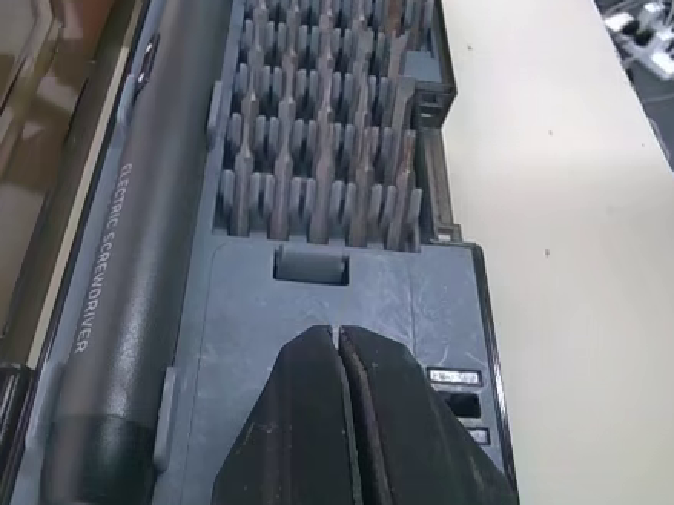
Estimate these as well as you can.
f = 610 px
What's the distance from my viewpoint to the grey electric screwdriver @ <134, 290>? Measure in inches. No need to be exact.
4 inches
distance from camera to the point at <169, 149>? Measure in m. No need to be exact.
0.12 meters
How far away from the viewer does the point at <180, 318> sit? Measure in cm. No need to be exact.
11 centimeters
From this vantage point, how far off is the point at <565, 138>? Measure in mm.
168 millimeters
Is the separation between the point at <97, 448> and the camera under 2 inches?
no
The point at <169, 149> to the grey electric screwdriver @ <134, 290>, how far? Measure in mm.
33 millimeters
